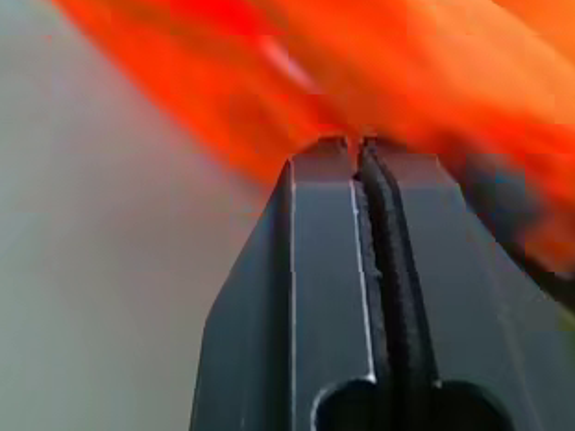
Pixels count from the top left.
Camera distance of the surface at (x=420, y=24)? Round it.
roughly 11 cm
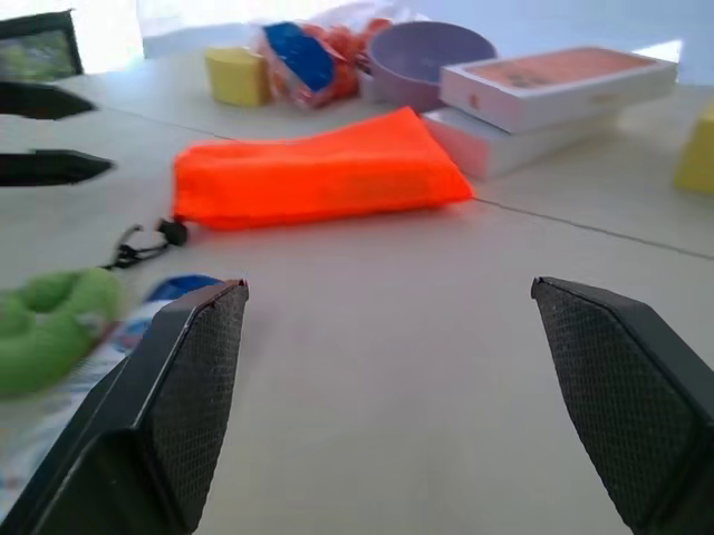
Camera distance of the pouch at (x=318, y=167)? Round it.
roughly 29 cm
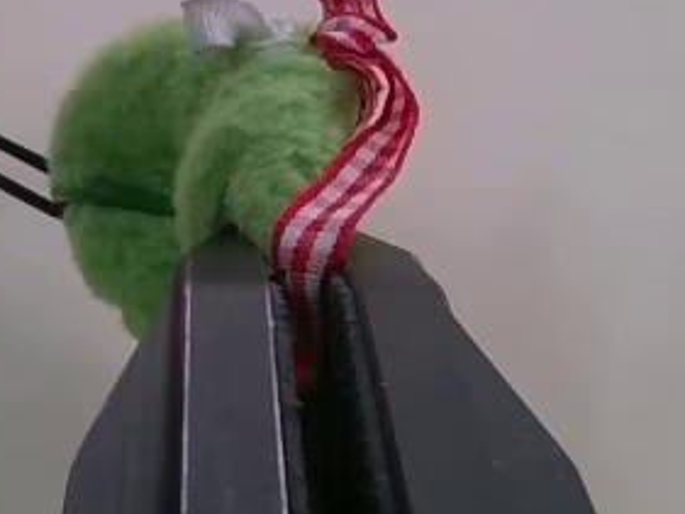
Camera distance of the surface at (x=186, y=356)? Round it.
roughly 7 cm
